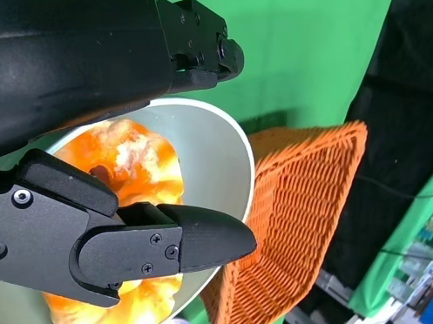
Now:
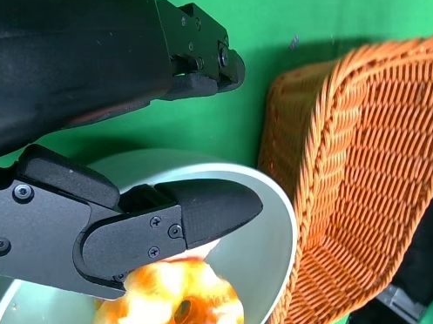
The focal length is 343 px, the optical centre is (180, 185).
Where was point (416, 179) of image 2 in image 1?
[323, 216]
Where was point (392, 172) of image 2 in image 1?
[307, 208]
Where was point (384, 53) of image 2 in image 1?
[283, 156]
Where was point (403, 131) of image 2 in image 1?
[313, 180]
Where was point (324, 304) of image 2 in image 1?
[259, 312]
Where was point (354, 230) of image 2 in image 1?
[282, 250]
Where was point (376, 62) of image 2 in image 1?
[278, 163]
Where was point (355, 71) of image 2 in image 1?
[263, 172]
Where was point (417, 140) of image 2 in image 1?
[323, 187]
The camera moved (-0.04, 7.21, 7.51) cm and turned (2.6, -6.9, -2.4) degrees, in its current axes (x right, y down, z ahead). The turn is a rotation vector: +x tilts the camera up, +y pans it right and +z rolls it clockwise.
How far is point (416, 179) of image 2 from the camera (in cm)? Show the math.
In image 1: (323, 216)
Lens distortion: small
Corrected for the turn = (323, 216) rotated by (-2.6, 6.9, 2.4) degrees = (373, 241)
Parallax in y = 241 - 179 = 62 px
Pixels from centre = 241 - 185 = 56 px
Depth = (focal length × move down - pixels from centre × move ahead) / parallax = (343 × 7.21 - 56 × 7.51) / 62 = (2473.03 - 420.56) / 62 = 2052.47 / 62 = 33.1 cm
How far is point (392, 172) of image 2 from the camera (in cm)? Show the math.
In image 1: (307, 208)
Lens distortion: small
Corrected for the turn = (307, 208) rotated by (-2.6, 6.9, 2.4) degrees = (356, 232)
Parallax in y = 232 - 172 = 60 px
Pixels from centre = 232 - 185 = 47 px
Depth = (focal length × move down - pixels from centre × move ahead) / parallax = (343 × 7.21 - 47 × 7.51) / 60 = (2473.03 - 352.97) / 60 = 2120.06 / 60 = 35.3 cm
